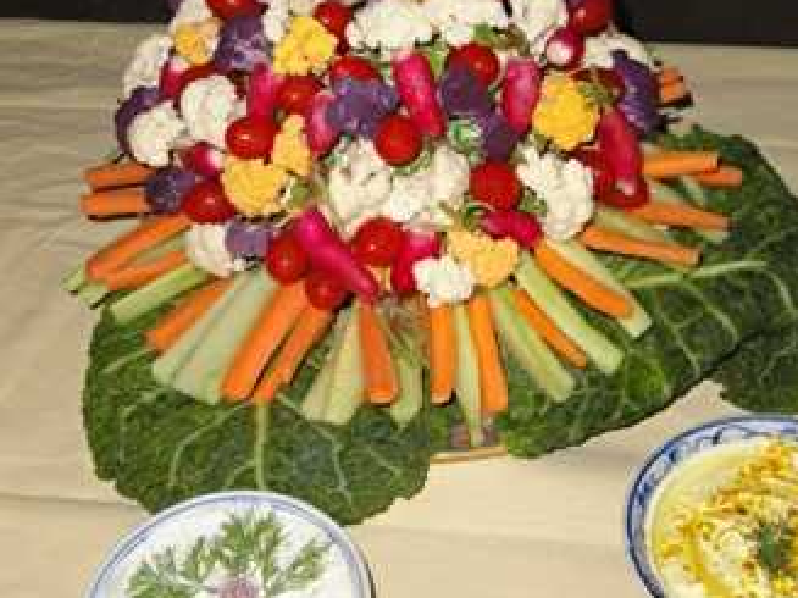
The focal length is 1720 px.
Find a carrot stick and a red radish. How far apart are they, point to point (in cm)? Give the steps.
Carrot stick: pixel (262, 340), depth ≈ 89.7 cm
Red radish: pixel (333, 255), depth ≈ 87.0 cm
Difference in the image plane ≈ 6.0 cm
Depth difference = 89.7 − 87.0 = 2.7 cm
Straight-line distance = √(difference in the image plane² + depth difference²) = √(6.0² + 2.7²) = 6.6 cm
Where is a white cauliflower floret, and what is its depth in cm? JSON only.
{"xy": [560, 191], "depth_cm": 88.6}
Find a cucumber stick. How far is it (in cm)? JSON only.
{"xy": [467, 377], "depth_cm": 89.1}
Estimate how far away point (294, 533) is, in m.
0.819
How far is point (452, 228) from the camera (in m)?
0.872
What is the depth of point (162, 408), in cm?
90.9
